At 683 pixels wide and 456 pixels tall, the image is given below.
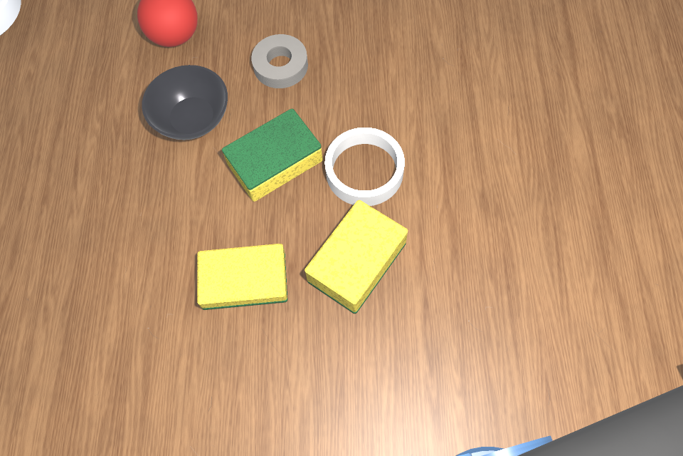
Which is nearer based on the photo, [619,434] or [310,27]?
[619,434]

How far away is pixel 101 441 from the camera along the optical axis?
0.644 meters

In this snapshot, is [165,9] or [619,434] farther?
[165,9]

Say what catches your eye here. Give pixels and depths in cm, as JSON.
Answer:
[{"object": "sponge", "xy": [272, 154], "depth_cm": 73.0}]

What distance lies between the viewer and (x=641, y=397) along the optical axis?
0.645 metres

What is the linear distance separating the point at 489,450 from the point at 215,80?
0.522 m

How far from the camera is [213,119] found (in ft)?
2.580

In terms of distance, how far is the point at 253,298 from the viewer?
67.6cm

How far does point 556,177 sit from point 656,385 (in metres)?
0.251

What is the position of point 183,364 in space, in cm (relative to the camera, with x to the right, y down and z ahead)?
(-16.8, 14.4, 67.3)

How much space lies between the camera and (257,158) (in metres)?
0.728

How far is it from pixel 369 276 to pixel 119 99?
0.406 metres

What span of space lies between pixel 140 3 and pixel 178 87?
0.115 meters

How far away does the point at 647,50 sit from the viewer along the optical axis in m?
0.816

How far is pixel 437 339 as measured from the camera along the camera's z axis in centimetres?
67.5

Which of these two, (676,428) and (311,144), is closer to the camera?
(676,428)

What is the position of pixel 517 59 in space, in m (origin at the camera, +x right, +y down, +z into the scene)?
(0.226, -0.216, 0.817)

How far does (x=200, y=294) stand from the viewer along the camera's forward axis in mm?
678
